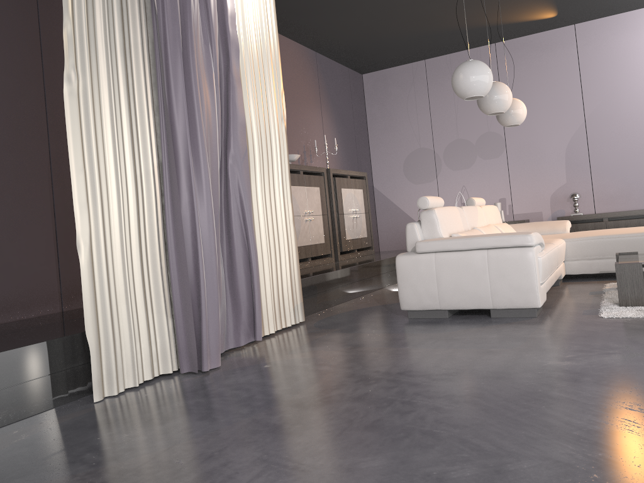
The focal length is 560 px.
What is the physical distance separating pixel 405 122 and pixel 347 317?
4.71m

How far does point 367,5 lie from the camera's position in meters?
5.93

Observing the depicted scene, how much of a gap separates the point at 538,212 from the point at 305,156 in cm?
322

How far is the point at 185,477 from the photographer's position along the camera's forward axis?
1608 millimetres

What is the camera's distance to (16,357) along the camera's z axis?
7.67 ft

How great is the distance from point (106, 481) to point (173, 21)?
224 centimetres

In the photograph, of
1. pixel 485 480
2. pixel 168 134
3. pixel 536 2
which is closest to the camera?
pixel 485 480

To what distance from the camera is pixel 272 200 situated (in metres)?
3.92

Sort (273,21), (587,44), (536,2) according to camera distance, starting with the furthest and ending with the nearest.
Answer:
(587,44), (536,2), (273,21)

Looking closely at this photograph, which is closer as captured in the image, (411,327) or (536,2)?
(411,327)

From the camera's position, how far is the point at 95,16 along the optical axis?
271 cm

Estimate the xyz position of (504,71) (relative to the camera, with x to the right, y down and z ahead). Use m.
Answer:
(2.48, -1.94, 7.59)

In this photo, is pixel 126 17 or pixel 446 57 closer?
pixel 126 17

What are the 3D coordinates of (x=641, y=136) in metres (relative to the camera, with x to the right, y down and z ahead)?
(3.93, -0.96, 6.84)

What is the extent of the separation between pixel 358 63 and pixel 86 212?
605 cm

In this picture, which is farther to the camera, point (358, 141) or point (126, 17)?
point (358, 141)

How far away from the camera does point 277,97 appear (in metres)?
4.09

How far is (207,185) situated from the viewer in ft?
9.82

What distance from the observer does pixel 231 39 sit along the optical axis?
11.2 feet

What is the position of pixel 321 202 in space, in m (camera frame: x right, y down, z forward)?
(0.00, -0.13, 6.14)

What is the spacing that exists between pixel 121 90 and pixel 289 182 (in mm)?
1589

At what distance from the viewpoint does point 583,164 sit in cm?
715

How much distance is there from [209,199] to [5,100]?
158cm
